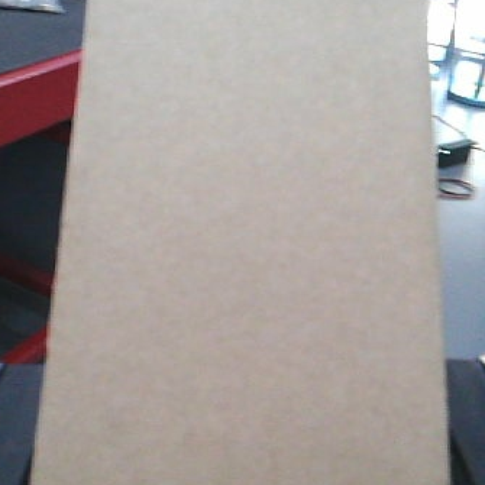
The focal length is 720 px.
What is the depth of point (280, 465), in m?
0.082
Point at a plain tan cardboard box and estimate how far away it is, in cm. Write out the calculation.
Location: (242, 423)
Opposite edges: (62, 235), (435, 235)
Size in the image = 435 − 62 = 373 px
Physical size ≈ 4.6 cm
Distance = focal length × physical size ÷ size in the image = 720 × 4.6 ÷ 373 = 8.9 cm
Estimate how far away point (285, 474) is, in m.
0.081
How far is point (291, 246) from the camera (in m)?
0.087
